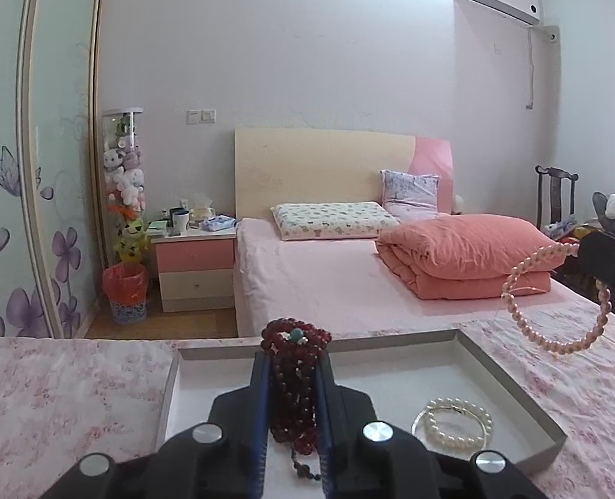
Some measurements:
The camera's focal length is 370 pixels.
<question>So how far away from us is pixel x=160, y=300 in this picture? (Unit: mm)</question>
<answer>2051 mm</answer>
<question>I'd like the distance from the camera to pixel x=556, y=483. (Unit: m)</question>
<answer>0.209 m</answer>
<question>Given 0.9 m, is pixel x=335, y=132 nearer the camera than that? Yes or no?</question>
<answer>no</answer>
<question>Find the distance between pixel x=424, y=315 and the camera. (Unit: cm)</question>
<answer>117.3 cm</answer>
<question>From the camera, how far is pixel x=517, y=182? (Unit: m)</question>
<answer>2.676 m</answer>
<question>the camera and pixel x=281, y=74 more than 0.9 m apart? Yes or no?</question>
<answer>yes</answer>
